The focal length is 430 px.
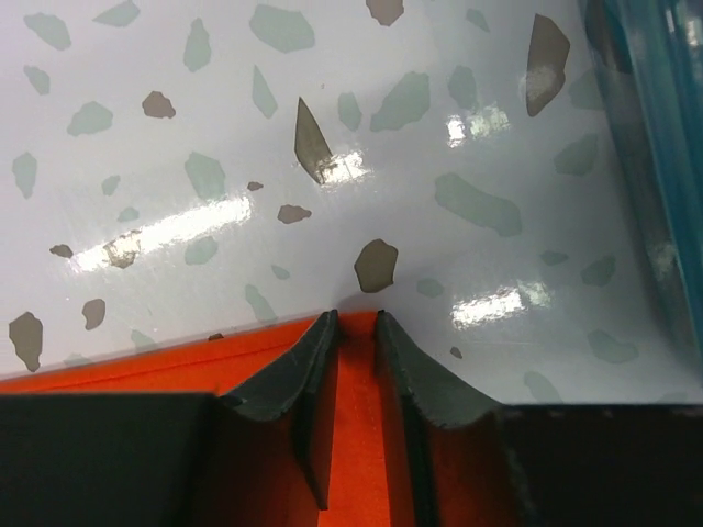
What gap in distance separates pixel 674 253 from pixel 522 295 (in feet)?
0.158

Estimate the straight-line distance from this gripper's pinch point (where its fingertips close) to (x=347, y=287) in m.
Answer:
0.012

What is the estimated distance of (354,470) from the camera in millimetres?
165

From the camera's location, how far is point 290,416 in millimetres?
61

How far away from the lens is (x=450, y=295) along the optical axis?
147 millimetres

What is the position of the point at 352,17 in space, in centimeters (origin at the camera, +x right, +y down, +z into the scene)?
(-0.3, -7.6, 12.9)

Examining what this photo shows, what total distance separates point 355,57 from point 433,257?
0.067m

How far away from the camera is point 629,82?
0.411 feet

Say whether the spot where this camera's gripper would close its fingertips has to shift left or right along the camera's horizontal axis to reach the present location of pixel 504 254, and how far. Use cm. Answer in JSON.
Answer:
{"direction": "right", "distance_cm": 4.9}

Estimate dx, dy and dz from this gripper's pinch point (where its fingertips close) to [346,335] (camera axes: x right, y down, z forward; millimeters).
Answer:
(-3, 5, 3)

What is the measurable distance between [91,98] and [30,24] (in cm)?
2.8

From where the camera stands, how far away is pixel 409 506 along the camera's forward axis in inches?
2.66

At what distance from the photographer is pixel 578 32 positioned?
12.4 cm

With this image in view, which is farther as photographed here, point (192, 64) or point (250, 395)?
point (192, 64)

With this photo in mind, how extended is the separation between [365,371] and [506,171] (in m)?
0.083

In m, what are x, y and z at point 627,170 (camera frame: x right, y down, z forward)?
(0.083, -0.031, 0.132)

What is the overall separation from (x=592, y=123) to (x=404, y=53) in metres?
0.061

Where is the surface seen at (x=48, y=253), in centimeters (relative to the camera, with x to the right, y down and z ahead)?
(-11.4, -0.6, 15.7)

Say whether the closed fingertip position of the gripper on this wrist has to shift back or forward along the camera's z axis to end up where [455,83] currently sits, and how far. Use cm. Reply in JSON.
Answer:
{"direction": "back", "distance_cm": 1.9}

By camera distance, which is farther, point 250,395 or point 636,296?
point 636,296

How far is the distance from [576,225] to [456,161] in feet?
0.144

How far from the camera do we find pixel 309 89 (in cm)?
13.5

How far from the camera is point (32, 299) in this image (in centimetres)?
16.2

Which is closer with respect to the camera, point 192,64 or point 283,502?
point 283,502

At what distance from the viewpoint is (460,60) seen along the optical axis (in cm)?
12.9
